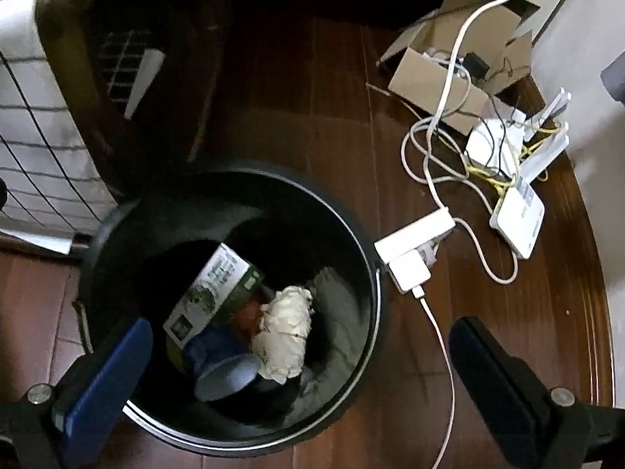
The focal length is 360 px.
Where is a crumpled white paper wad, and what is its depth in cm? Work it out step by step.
Location: (285, 330)
Endpoints: (258, 329), (307, 338)
Size in pixels = √((307 − 258)² + (338 − 329)²) = 50 px
Physical size ≈ 5.8 cm
Depth = focal length × physical size ÷ size in pixels = 360 × 5.8 ÷ 50 = 41.8 cm
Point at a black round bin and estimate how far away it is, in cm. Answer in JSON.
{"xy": [357, 243], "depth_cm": 29.7}
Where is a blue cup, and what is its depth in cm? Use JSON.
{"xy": [221, 366], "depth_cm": 36.0}
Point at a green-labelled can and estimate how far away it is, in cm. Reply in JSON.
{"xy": [215, 286], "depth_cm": 40.3}
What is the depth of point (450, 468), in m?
0.41
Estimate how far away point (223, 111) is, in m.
0.65
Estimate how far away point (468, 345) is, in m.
0.09
